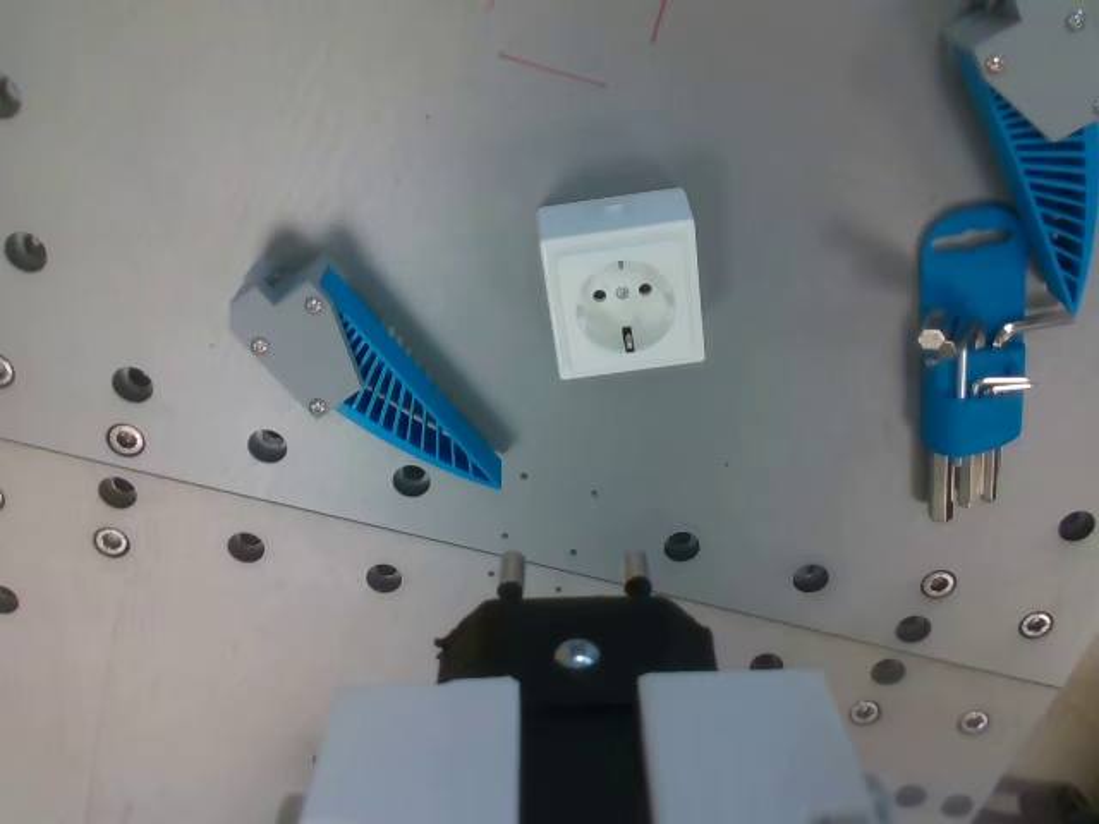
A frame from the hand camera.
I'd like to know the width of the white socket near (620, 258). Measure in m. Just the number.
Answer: 0.059
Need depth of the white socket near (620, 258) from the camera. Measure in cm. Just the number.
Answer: 40.6
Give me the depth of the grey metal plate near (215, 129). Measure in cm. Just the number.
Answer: 43.4
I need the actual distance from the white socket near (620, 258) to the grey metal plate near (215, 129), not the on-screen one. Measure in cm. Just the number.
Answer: 17.5
